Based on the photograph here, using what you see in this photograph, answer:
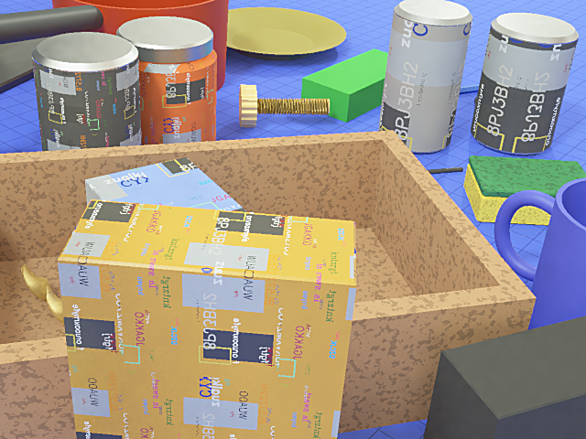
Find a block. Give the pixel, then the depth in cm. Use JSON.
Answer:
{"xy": [350, 85], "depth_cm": 76.2}

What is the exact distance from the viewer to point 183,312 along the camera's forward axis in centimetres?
25.3

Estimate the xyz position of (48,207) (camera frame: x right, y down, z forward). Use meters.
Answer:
(-0.156, -0.008, 0.517)

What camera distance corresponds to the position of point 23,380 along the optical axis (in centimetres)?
35.0

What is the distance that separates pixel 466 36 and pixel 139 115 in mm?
275

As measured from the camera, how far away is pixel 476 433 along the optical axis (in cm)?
36.3

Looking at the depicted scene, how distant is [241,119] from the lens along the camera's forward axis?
2.354 feet

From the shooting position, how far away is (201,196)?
1.537 ft

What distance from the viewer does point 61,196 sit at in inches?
20.27

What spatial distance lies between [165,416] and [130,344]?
33 millimetres

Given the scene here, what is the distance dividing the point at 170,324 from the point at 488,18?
3.034 feet

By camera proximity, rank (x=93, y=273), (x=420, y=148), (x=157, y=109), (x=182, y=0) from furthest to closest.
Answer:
(x=182, y=0), (x=420, y=148), (x=157, y=109), (x=93, y=273)

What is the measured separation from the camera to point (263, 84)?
827 millimetres

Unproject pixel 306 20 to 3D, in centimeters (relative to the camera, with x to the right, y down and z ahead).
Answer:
(1.6, -24.1, 97.4)

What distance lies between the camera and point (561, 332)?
1.307 ft

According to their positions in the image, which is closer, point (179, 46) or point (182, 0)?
point (179, 46)

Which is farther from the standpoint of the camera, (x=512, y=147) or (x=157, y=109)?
(x=512, y=147)

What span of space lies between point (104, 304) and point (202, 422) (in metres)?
0.057

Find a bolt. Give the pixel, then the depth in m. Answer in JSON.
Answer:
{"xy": [275, 106], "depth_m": 0.727}
